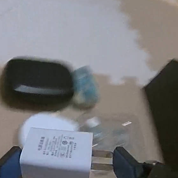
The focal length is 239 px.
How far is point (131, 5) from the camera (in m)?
0.470
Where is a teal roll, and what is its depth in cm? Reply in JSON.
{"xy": [84, 87], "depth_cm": 24.5}
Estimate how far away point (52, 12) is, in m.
0.350
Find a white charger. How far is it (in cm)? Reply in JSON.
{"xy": [57, 159], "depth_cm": 13.5}
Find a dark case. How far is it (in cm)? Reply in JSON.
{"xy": [38, 84], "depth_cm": 22.7}
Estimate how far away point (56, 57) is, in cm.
29.9
